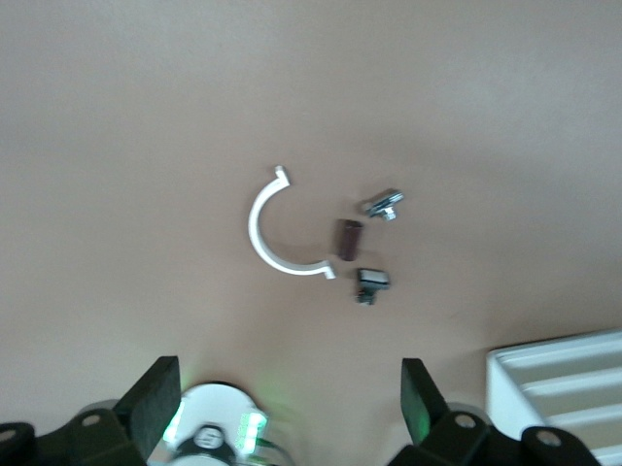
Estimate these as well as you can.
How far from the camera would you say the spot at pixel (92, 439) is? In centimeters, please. 9.6 centimeters.
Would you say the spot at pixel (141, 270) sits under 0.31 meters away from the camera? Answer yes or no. No.
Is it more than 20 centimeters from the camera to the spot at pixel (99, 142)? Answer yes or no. Yes.
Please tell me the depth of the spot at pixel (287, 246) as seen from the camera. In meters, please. 0.615 meters.
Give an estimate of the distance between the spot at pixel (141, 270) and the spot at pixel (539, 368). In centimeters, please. 73.0 centimeters.
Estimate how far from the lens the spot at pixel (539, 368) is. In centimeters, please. 68.8 centimeters.
